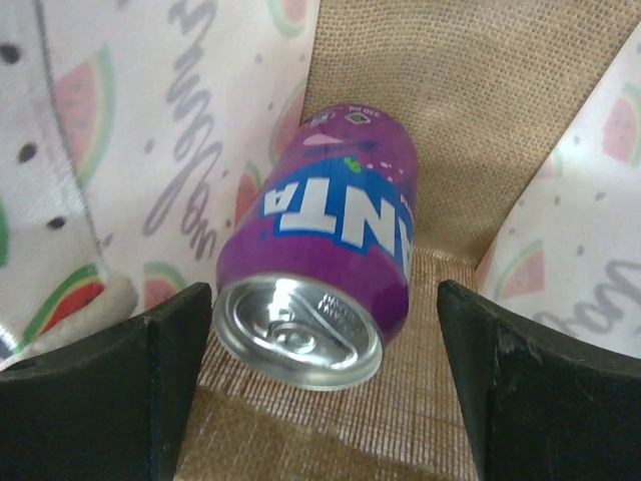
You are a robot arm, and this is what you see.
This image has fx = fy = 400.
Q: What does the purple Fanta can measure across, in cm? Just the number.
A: 5.8
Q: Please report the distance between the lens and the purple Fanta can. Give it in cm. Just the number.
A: 10.7
